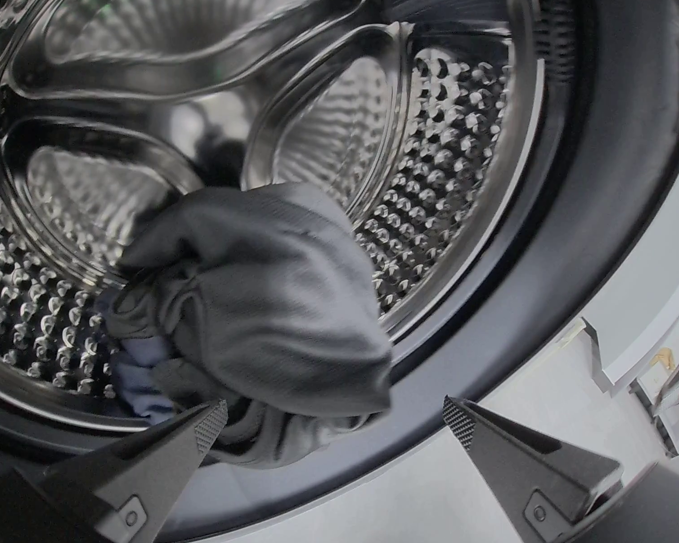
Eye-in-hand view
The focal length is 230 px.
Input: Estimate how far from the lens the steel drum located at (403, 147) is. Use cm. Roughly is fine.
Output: 32
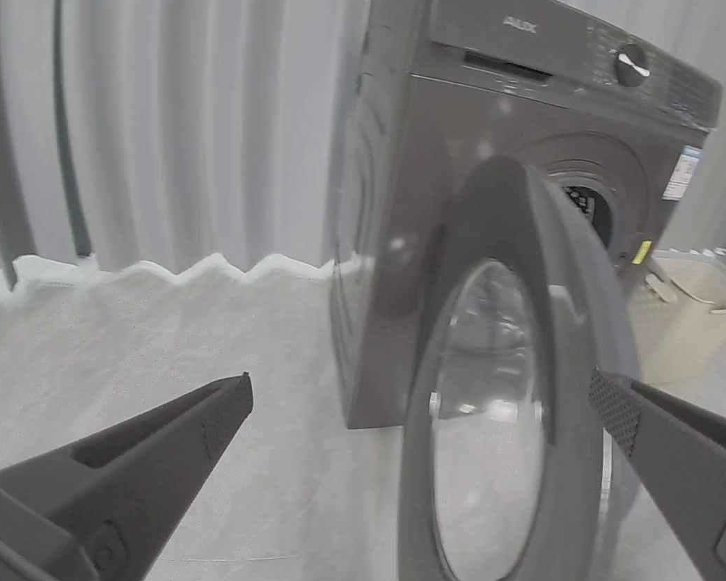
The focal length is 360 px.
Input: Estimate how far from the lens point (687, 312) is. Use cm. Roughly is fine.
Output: 76
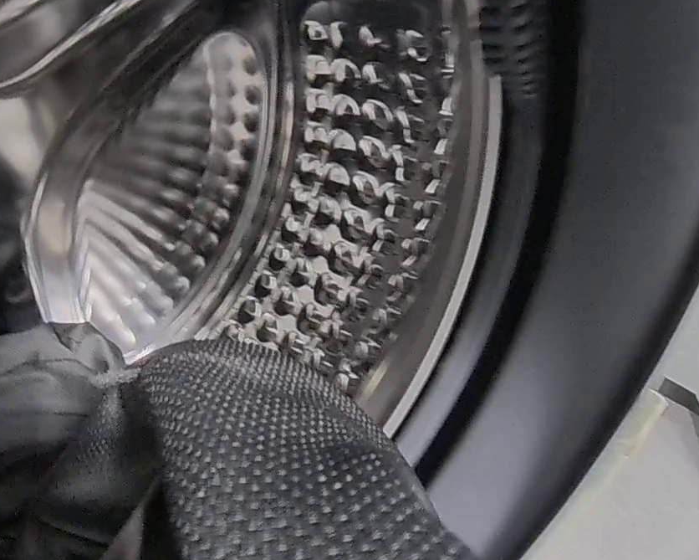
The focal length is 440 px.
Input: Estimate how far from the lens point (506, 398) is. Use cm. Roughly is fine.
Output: 17
